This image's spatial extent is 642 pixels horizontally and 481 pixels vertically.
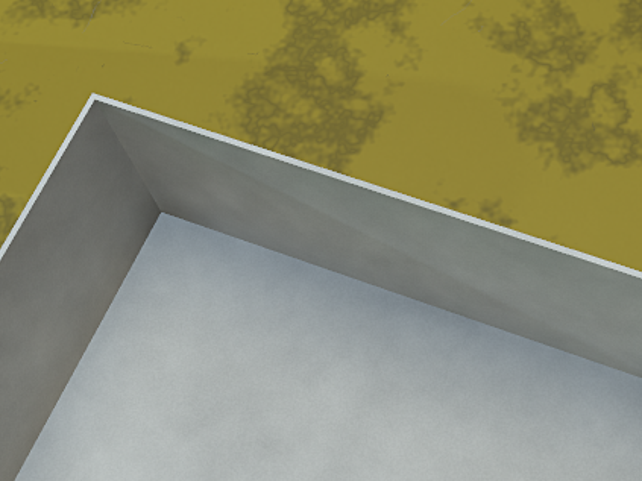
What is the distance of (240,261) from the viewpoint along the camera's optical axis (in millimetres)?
562

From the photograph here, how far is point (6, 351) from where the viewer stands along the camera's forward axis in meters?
0.504

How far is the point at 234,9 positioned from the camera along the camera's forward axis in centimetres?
62.0

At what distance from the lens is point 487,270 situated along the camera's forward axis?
1.598 ft

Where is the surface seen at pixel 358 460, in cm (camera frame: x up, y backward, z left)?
(-7.8, -51.7, -1.3)

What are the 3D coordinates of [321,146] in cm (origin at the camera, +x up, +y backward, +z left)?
(3.7, -58.2, 0.0)

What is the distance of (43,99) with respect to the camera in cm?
61.6

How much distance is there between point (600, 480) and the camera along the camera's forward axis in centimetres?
49.8

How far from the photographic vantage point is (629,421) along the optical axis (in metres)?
0.506

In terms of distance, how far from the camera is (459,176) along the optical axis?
56.5cm

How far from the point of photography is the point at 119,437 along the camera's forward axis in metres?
0.538
